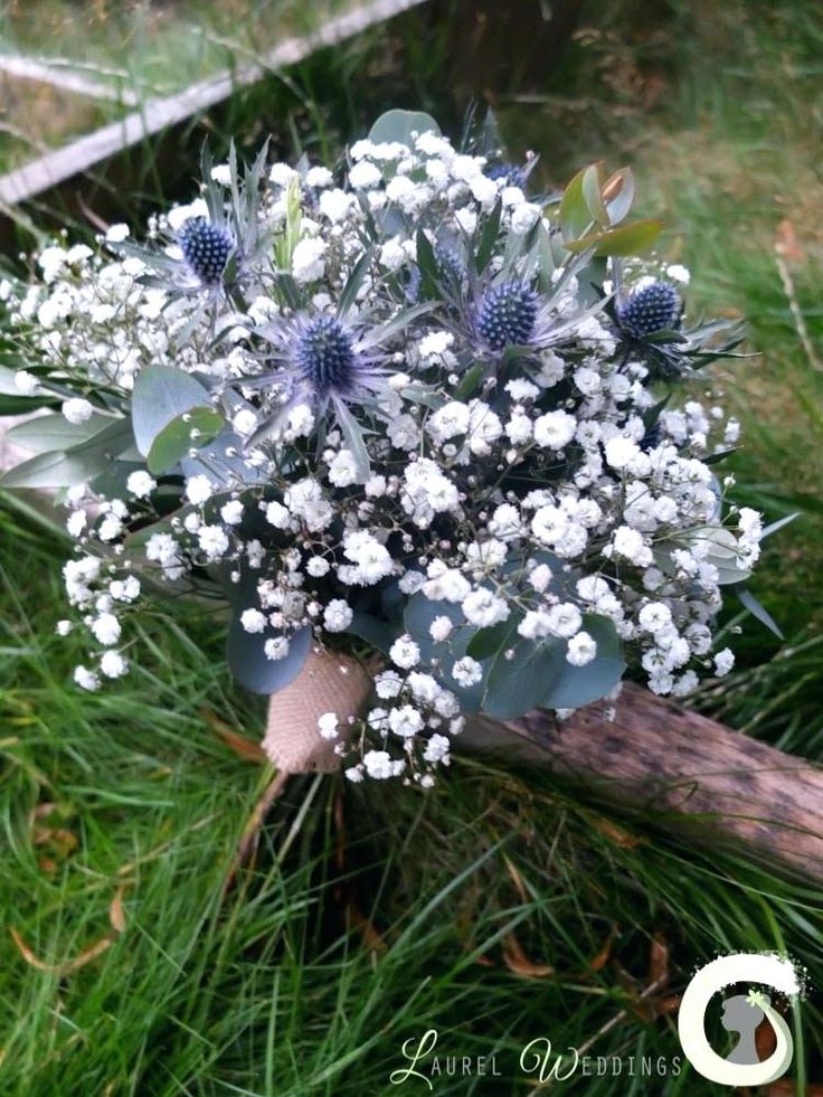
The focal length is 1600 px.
How wide is the eucalyptus leaf at pixel column 551, row 672 from the gripper's point of view? Measure in cm. -> 4.0 cm.
How wide is the burlap wrap from the gripper's point of view? Measure in cm. -> 3.8 cm.
How wide is the blue sea holly bloom at pixel column 321, row 367 from the gripper's point of view? Measure in cm. -> 6.2 cm.
Please tell me how long the eucalyptus leaf at pixel column 551, row 672 is. Measure in cm. -> 6.0 cm.
